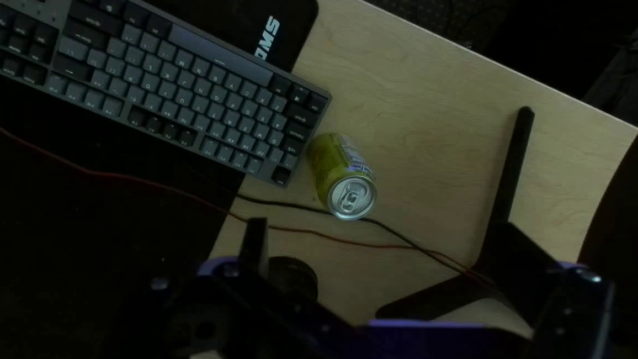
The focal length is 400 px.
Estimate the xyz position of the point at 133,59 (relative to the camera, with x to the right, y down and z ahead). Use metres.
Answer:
(-0.200, -0.129, 0.434)

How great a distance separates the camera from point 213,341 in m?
0.114

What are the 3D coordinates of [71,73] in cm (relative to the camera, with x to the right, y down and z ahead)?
(-26.5, -11.3, 42.6)

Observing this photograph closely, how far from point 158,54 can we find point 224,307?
0.399m

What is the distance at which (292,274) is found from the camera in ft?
1.947

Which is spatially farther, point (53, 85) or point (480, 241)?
point (480, 241)

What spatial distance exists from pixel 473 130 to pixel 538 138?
3.99 inches

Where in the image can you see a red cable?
(112, 174)

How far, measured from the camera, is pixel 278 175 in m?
0.514

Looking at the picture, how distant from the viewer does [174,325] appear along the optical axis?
0.316 ft

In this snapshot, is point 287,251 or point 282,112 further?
point 287,251

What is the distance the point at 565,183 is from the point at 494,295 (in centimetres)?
20.3

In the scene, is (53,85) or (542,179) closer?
(53,85)

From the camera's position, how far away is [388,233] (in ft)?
1.997

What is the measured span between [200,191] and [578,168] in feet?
1.803

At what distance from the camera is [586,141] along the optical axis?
1.958ft

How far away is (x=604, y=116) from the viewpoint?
58.5cm

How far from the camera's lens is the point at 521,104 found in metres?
0.555
